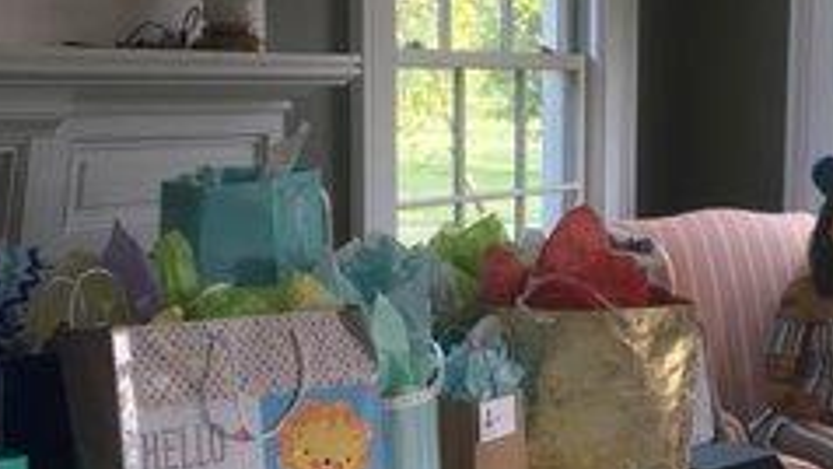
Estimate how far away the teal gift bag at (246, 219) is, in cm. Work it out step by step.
Opposite edges: (159, 224), (332, 224)
Real size ~ 20.4 cm
Size in the image = 332 - 159 = 173 px
Focal length ~ 1490 px
Distance = focal length * real size / size in the image = 1490 * 20.4 / 173 = 175.7 cm
